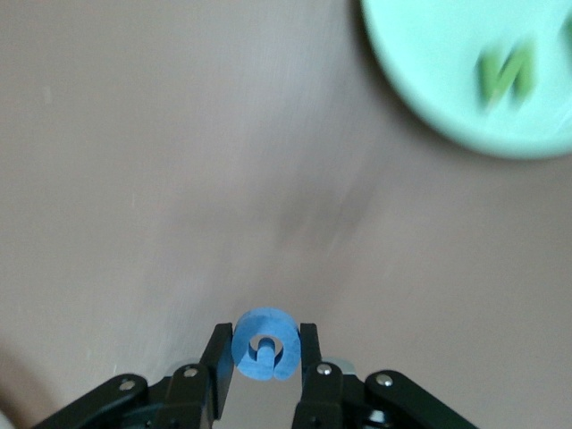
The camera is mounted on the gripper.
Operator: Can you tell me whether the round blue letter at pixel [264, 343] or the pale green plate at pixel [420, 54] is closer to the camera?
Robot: round blue letter
